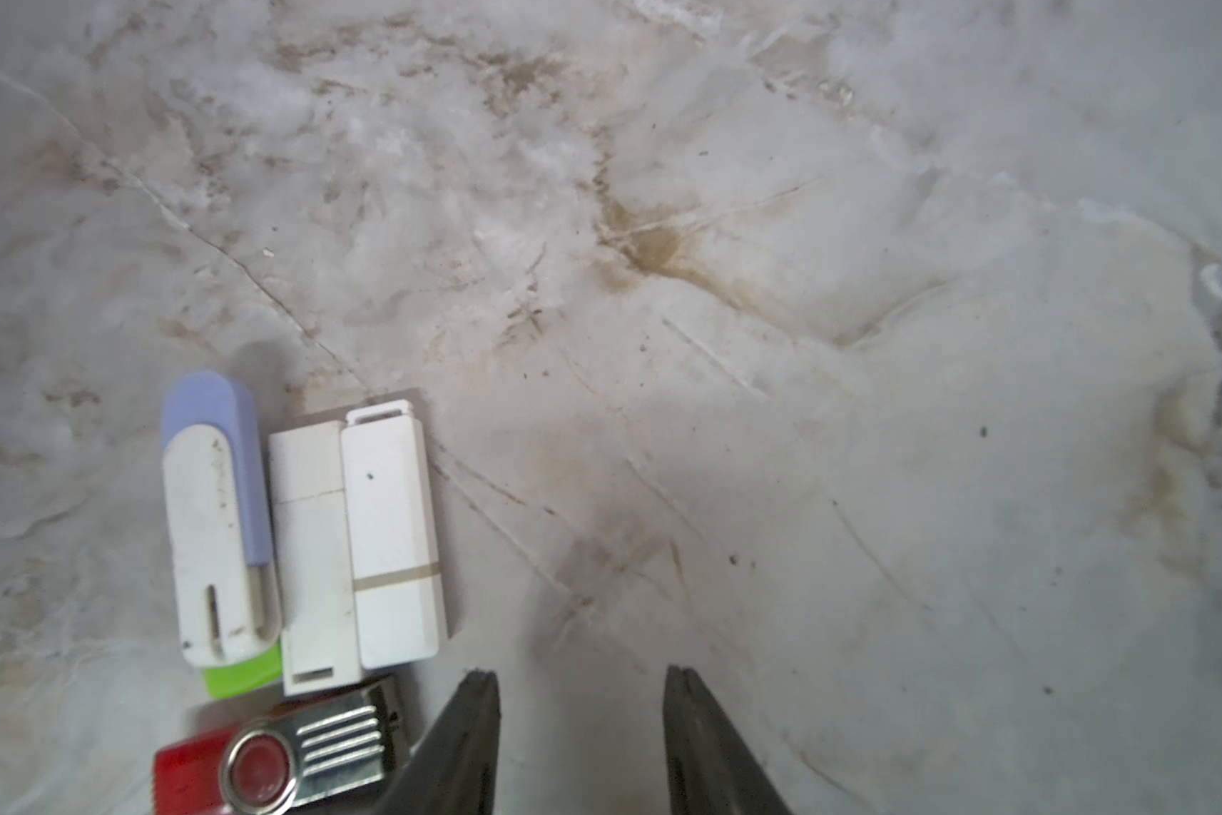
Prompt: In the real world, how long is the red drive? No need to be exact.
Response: 2 inches

